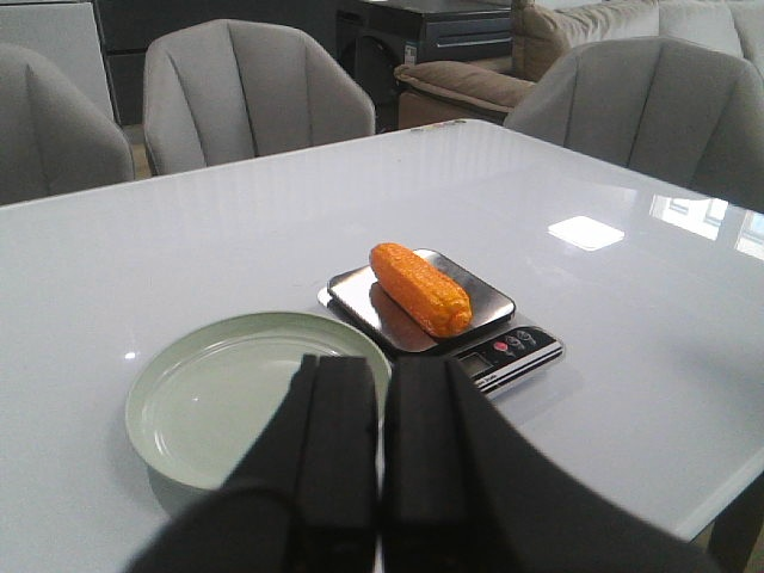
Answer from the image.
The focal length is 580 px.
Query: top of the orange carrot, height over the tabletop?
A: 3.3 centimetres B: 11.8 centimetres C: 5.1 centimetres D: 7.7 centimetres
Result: D
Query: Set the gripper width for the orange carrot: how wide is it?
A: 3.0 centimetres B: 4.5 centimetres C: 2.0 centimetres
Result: B
